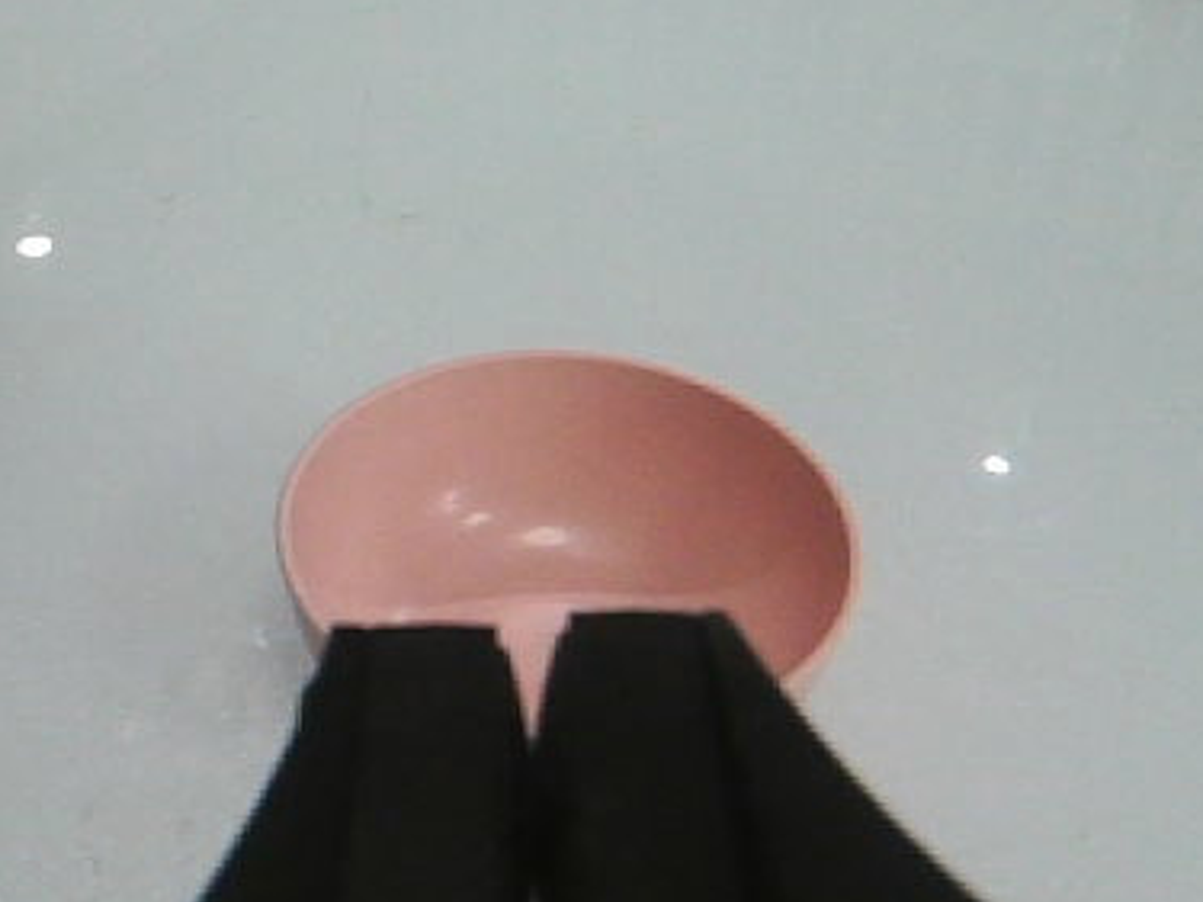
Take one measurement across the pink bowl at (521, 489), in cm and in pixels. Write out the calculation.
True size ≈ 13.3 cm
Opposite edges: (280, 531), (851, 531)
Size in pixels = 851 − 280 = 571 px
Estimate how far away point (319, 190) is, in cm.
61.1
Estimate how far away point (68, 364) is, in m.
0.508
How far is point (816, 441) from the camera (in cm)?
49.1
